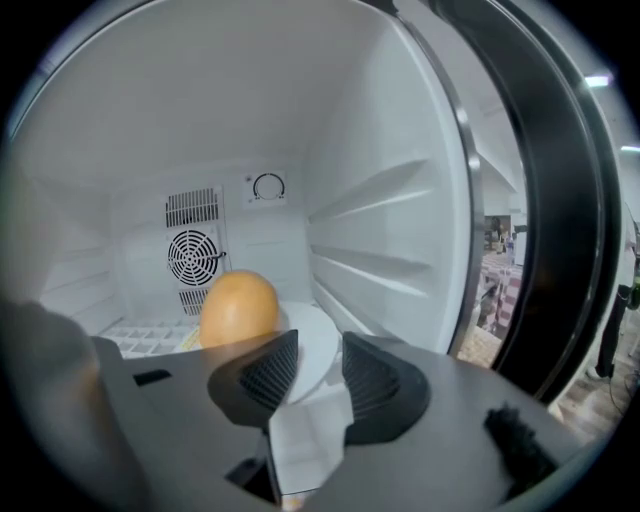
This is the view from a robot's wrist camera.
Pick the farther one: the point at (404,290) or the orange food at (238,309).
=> orange food at (238,309)
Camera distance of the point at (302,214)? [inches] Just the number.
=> 8.7
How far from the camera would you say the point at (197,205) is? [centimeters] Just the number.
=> 17.6
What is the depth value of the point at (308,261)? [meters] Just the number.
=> 0.230
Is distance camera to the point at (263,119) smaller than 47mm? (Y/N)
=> N
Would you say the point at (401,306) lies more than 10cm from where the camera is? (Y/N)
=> N
